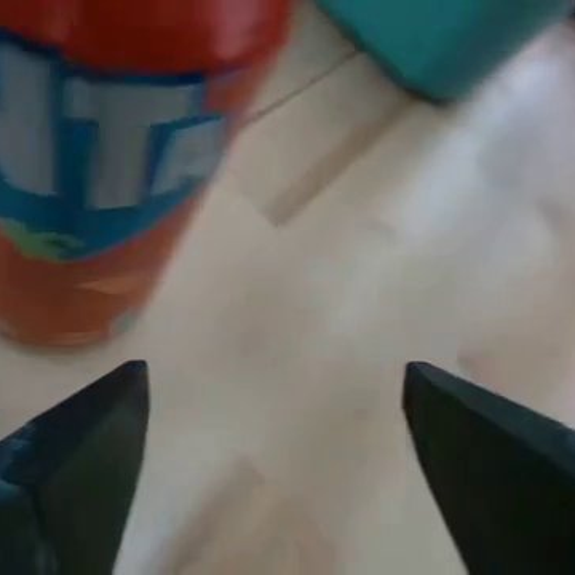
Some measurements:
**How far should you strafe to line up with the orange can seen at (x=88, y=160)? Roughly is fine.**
Left by 0.03 m

